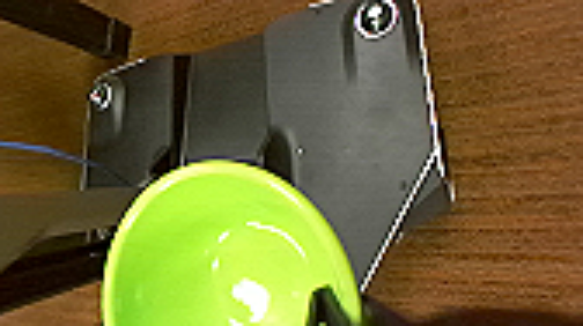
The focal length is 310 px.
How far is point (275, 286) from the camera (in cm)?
15.8
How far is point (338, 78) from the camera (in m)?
0.446
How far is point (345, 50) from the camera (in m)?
0.446
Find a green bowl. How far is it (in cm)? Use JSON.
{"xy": [227, 251], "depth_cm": 16.8}
